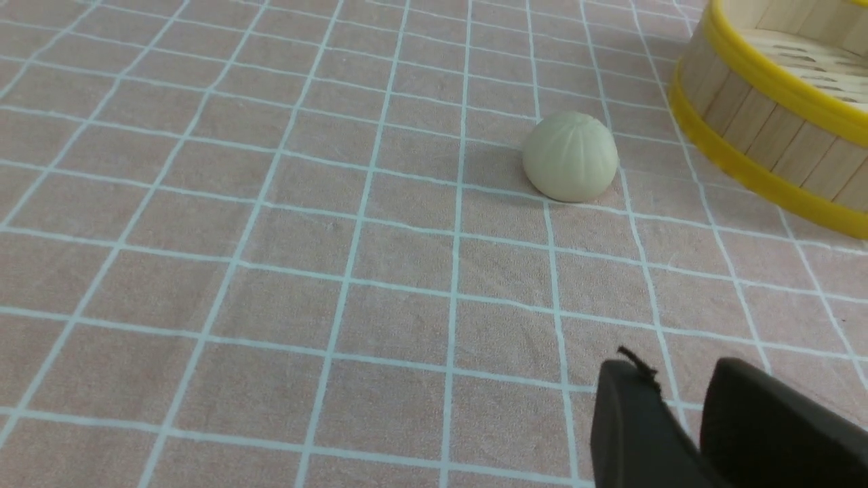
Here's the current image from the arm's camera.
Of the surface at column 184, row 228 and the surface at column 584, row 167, the surface at column 184, row 228 is lower.
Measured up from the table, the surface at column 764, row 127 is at 3.7 cm.
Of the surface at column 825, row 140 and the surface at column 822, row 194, the surface at column 822, row 194 is lower.
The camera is 20.4 cm above the table.
